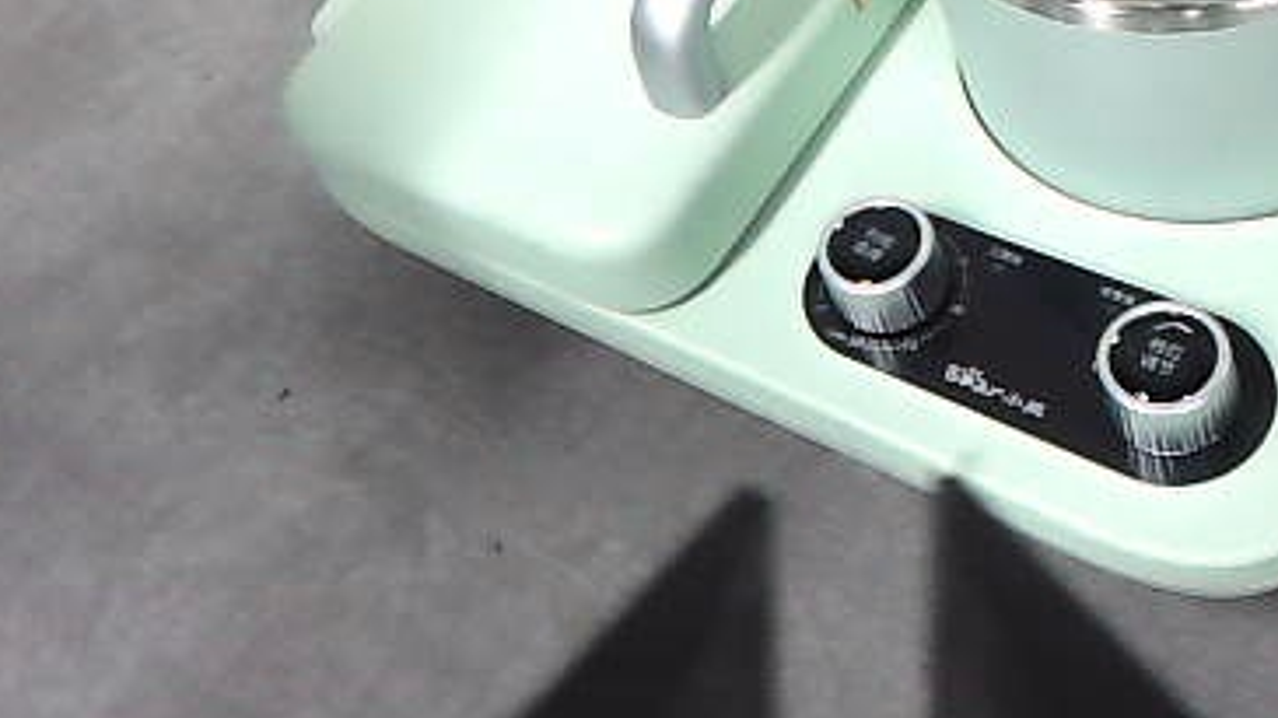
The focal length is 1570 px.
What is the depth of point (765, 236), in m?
0.460
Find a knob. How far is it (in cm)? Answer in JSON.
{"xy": [880, 260], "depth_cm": 42.1}
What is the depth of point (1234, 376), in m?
0.386
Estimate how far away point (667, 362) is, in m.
0.462
